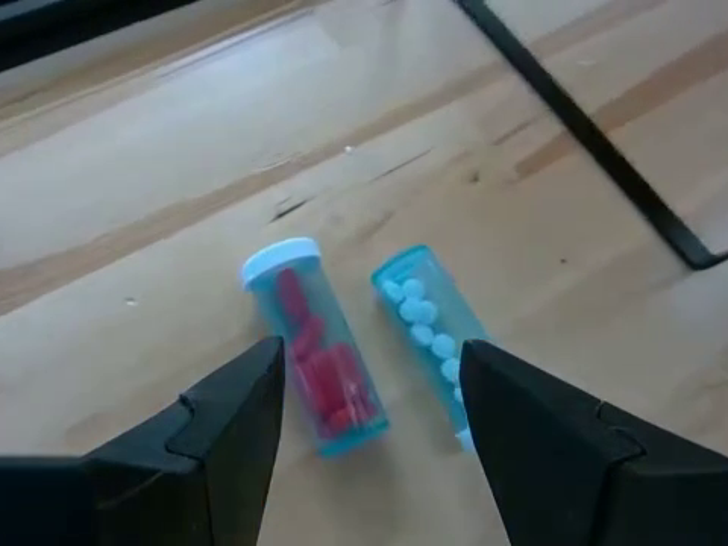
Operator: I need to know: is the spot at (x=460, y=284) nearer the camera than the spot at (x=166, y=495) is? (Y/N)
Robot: N
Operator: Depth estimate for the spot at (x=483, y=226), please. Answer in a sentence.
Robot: Measured from the camera, the spot at (x=483, y=226) is 178 mm away.
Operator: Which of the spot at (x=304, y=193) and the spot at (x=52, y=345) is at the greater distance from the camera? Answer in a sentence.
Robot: Looking at the spot at (x=304, y=193) and the spot at (x=52, y=345), the one further back is the spot at (x=304, y=193).
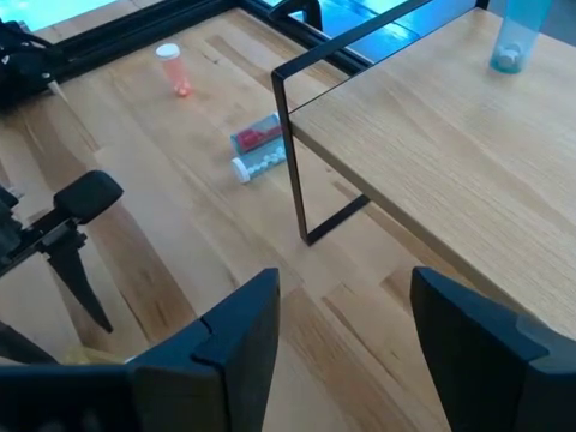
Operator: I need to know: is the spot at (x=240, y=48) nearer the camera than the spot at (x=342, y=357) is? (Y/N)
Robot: N
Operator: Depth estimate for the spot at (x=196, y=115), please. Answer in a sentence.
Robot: Measured from the camera, the spot at (x=196, y=115) is 496 mm away.
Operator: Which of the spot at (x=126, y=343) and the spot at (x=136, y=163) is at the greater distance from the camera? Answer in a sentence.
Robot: Looking at the spot at (x=126, y=343) and the spot at (x=136, y=163), the one further back is the spot at (x=136, y=163).
